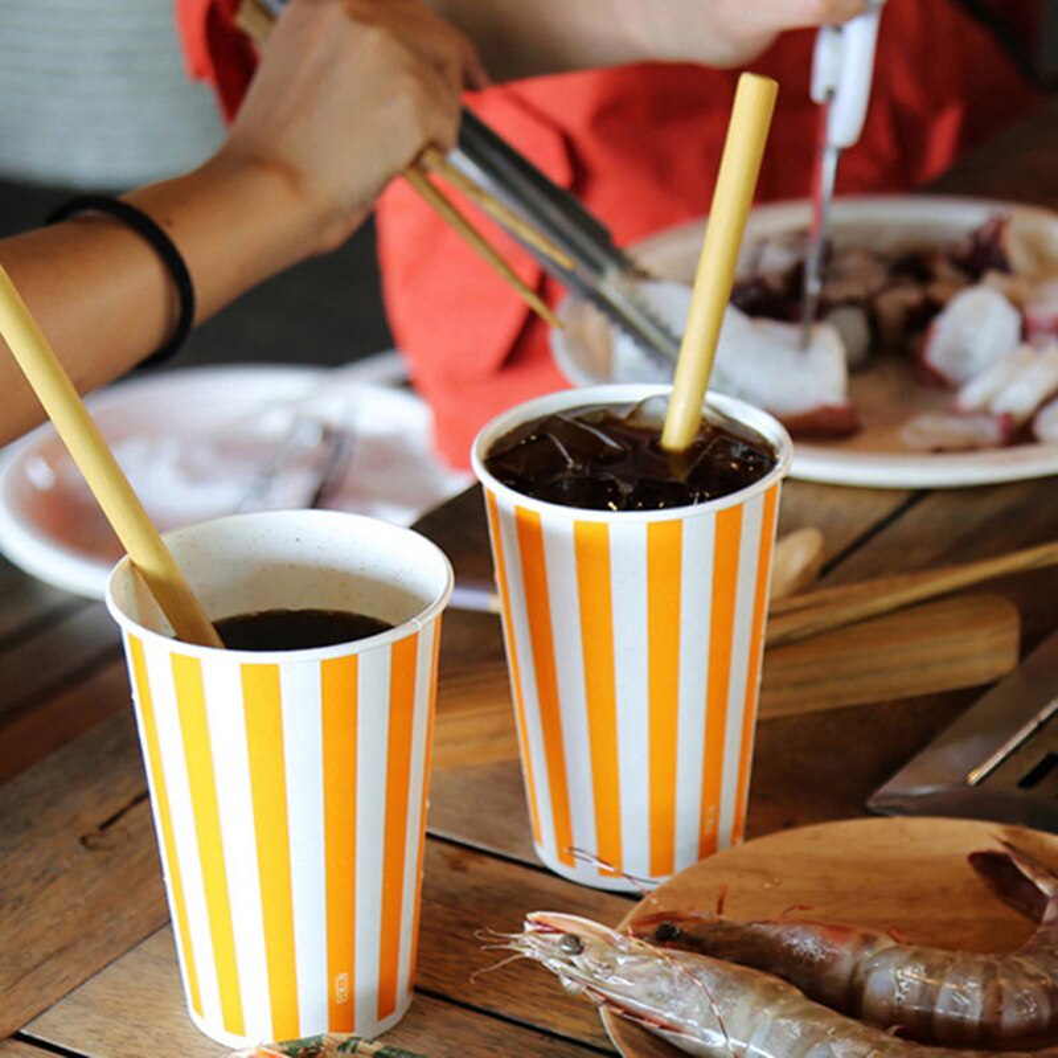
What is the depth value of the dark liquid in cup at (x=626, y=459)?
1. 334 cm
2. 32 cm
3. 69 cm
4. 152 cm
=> 3
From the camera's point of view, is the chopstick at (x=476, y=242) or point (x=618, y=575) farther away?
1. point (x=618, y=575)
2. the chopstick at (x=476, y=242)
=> 2
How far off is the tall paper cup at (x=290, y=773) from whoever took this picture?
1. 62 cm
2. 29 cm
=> 1
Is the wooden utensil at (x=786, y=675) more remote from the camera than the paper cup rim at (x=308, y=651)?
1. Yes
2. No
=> 1
